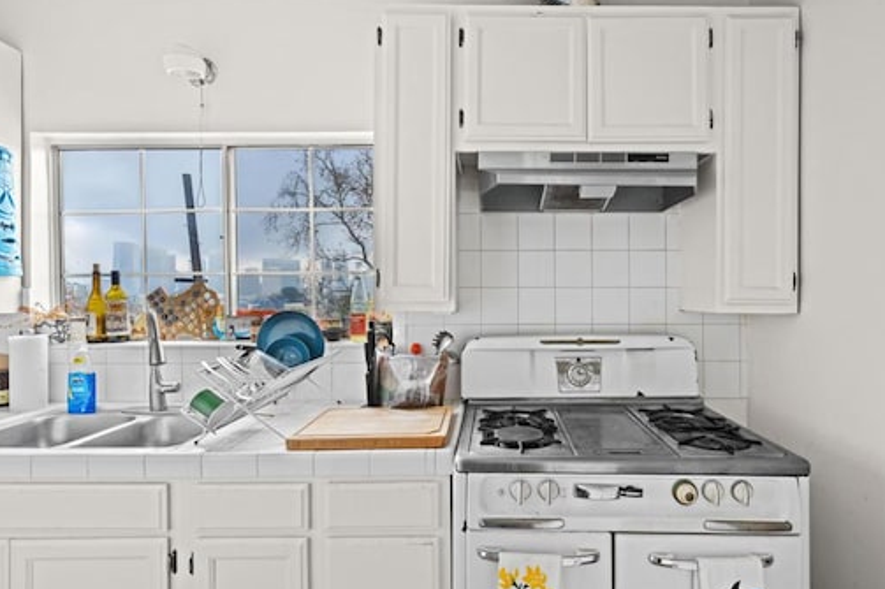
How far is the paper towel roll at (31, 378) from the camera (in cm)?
219.1
